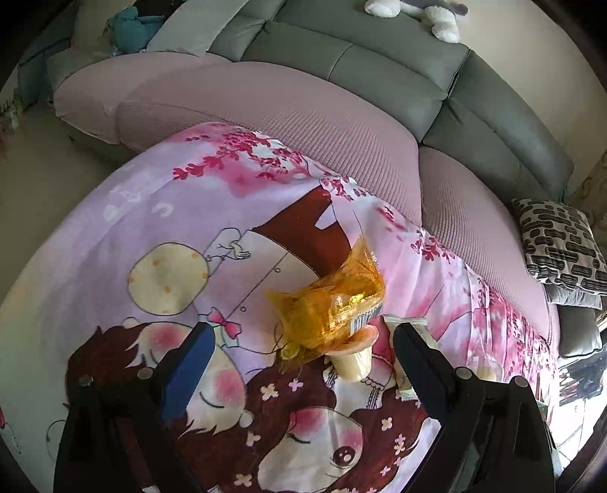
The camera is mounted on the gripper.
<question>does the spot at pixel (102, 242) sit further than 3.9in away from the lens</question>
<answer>Yes.</answer>
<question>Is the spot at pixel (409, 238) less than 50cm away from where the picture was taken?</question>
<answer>Yes.</answer>
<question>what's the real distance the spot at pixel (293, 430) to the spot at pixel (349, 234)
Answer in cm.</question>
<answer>19.5cm.</answer>
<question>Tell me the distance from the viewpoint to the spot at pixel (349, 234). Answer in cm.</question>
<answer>24.5cm.</answer>
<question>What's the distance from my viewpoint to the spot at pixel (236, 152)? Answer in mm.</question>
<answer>262mm.</answer>
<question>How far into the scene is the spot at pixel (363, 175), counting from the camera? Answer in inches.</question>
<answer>14.0in.</answer>
